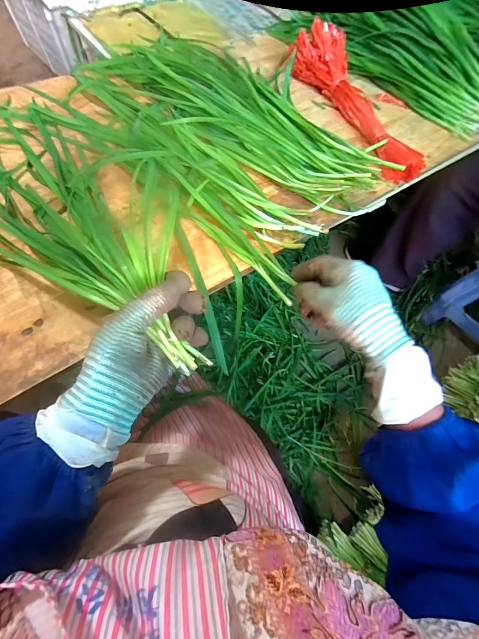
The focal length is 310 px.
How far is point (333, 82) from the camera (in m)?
0.467
